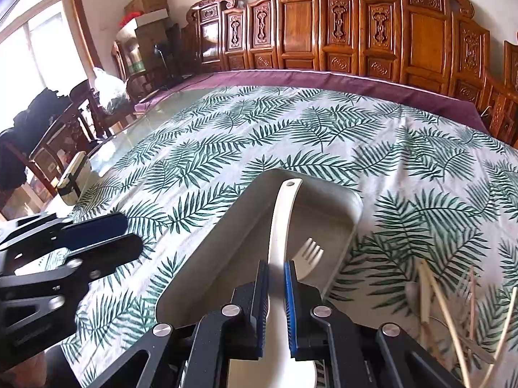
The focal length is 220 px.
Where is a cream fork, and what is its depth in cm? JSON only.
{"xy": [309, 254], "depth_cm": 22.1}
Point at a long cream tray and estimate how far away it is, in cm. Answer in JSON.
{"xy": [223, 230], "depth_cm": 22.3}
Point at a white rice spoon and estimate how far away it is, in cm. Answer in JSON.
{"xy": [283, 222], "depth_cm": 13.8}
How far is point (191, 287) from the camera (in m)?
0.20
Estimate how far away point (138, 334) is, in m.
0.20
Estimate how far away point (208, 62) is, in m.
1.34
